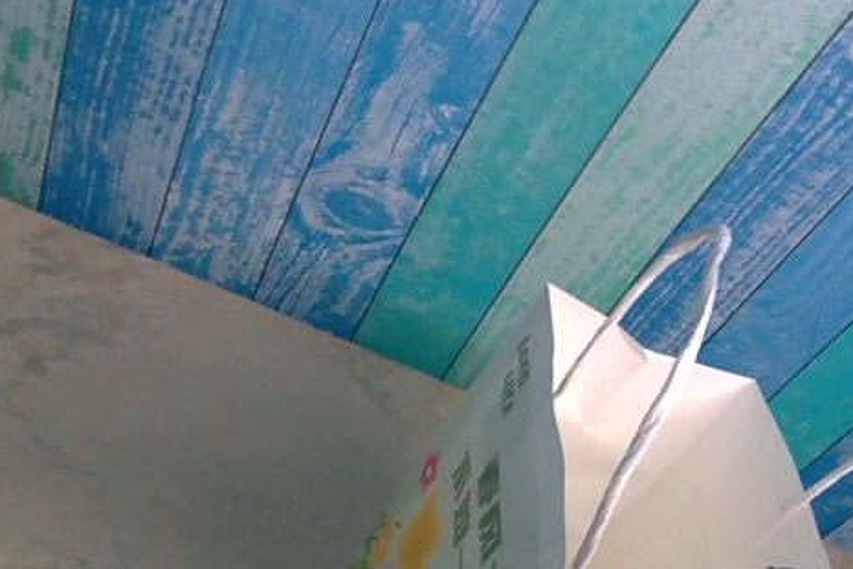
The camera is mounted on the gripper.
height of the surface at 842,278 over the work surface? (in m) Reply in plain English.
It's 0.245 m up.
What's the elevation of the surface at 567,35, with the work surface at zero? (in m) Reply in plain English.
It's 0.299 m up.
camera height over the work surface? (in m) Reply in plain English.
It's 0.398 m up.
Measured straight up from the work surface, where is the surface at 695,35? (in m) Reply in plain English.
It's 0.340 m up.
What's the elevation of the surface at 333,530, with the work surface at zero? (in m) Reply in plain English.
Its height is 0.000 m.
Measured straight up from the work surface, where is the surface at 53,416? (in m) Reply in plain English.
Its height is 0.000 m.
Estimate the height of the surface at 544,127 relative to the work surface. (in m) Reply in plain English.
It's 0.237 m up.
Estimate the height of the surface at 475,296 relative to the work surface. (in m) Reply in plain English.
Its height is 0.082 m.
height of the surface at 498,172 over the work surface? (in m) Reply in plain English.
It's 0.190 m up.
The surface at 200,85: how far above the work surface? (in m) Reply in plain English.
It's 0.148 m up.
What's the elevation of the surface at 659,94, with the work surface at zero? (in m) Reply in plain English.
Its height is 0.295 m.
